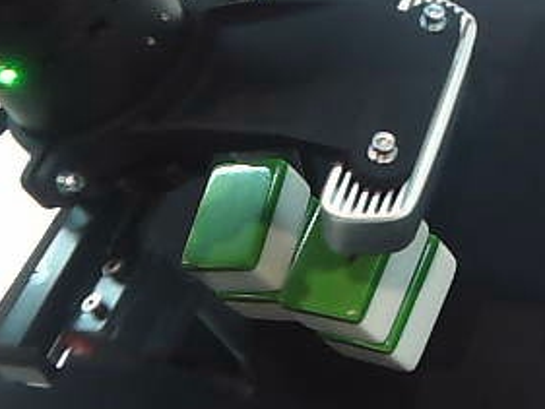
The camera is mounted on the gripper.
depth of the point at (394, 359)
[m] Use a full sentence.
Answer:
Along the camera's viewing axis, the point at (394, 359) is 0.278 m out.
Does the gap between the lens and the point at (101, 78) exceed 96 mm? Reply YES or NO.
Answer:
YES.
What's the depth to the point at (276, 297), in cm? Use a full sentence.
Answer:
The point at (276, 297) lies at roughly 30.9 cm from the camera.
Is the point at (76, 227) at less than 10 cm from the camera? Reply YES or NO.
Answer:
NO.
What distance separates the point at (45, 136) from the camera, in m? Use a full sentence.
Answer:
From the viewpoint of this photo, the point at (45, 136) is 0.244 m away.
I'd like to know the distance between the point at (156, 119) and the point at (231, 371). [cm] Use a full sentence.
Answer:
The actual distance between the point at (156, 119) and the point at (231, 371) is close to 9.5 cm.
